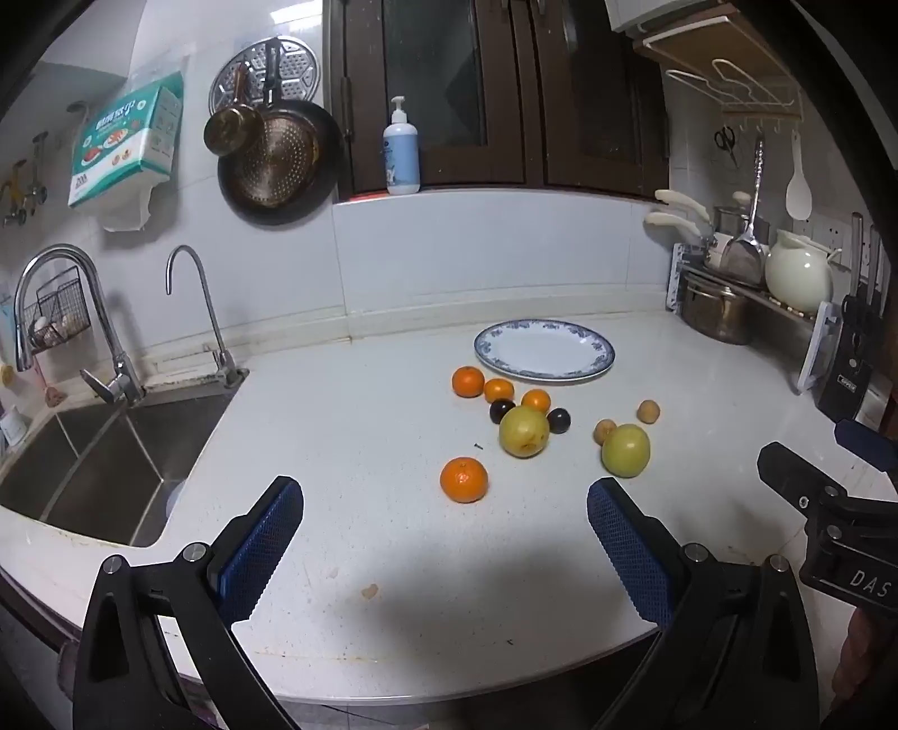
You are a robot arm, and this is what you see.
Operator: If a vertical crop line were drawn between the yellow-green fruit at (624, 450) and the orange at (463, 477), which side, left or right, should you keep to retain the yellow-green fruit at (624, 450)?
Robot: Right.
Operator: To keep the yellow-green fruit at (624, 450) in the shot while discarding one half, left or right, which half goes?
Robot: Left.
